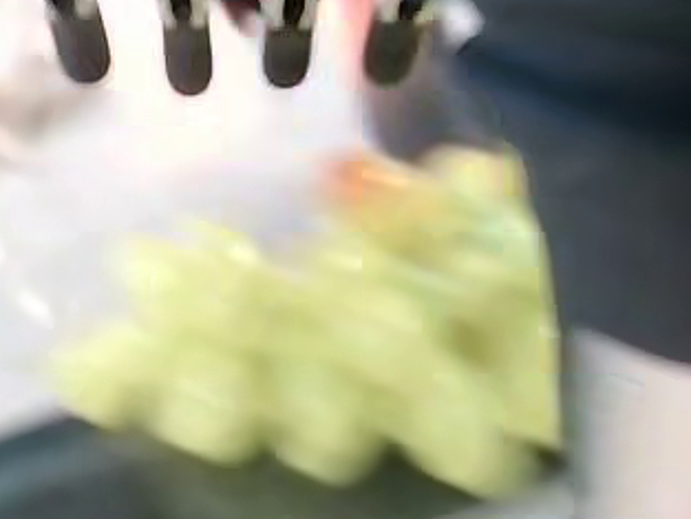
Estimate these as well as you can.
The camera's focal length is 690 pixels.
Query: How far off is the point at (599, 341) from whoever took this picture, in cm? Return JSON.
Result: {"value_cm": 6.6}
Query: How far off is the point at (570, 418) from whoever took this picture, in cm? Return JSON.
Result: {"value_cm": 7.6}
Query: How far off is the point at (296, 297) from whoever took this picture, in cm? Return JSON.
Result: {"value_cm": 17.7}
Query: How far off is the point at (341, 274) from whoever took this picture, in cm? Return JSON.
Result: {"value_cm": 17.3}
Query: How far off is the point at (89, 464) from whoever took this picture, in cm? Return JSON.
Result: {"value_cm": 18.7}
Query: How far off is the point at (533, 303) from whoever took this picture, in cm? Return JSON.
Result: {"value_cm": 15.3}
